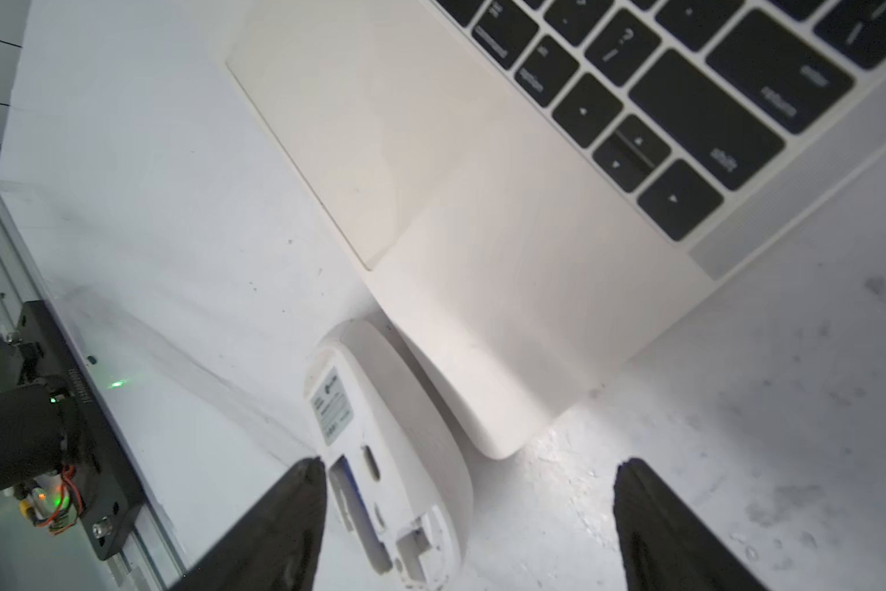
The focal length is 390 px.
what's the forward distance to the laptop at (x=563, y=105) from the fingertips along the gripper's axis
74mm
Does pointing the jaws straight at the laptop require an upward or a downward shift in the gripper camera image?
up
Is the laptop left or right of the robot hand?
right
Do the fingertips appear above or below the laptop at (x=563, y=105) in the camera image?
below
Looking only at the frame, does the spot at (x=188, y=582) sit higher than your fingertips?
no
